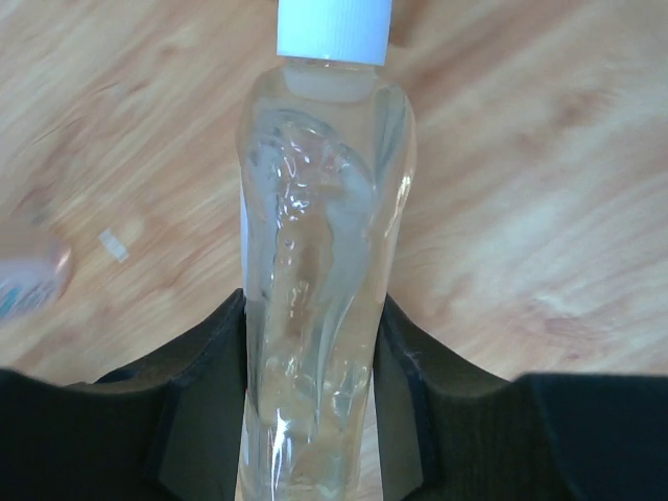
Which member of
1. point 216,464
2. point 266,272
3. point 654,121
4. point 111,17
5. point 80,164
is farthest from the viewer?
point 80,164

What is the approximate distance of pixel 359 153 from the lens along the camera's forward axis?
0.352 feet

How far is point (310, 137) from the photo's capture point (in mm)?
105

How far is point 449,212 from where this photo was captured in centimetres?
21.3

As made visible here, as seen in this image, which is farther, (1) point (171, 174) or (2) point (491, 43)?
(1) point (171, 174)

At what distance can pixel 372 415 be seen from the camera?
241 millimetres

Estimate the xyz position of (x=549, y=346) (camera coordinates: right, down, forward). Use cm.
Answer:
(11.2, 5.0, 20.7)

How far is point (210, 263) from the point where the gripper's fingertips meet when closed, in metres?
0.134

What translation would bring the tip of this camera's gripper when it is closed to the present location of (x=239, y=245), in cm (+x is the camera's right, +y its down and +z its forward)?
(-5.1, -2.1, 10.5)

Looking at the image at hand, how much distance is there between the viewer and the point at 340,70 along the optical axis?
0.109 metres

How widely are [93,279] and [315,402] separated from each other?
0.242 meters

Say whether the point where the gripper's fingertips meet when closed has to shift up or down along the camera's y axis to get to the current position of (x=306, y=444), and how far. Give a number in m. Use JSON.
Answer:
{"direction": "down", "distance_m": 0.041}

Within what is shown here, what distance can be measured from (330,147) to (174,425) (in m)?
0.072

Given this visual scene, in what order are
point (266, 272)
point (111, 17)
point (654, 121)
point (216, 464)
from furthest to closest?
point (111, 17) → point (654, 121) → point (266, 272) → point (216, 464)

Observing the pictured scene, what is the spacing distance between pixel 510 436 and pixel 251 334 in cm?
9.4

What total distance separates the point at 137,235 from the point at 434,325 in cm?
20.4

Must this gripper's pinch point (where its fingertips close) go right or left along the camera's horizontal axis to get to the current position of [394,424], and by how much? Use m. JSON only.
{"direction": "right", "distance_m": 0.021}

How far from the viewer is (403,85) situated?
21.2 cm

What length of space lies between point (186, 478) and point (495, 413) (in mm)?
62

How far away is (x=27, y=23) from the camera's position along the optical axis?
0.920ft

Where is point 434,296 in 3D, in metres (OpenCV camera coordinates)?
(0.057, 0.027, 0.222)

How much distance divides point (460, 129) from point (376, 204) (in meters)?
0.118

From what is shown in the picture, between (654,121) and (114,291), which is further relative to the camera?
(114,291)

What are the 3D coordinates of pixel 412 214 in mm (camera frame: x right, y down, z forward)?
(44, -18, 219)

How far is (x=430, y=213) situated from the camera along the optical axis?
8.52 inches

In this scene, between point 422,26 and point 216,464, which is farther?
point 422,26

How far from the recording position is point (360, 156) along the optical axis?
10.7 centimetres
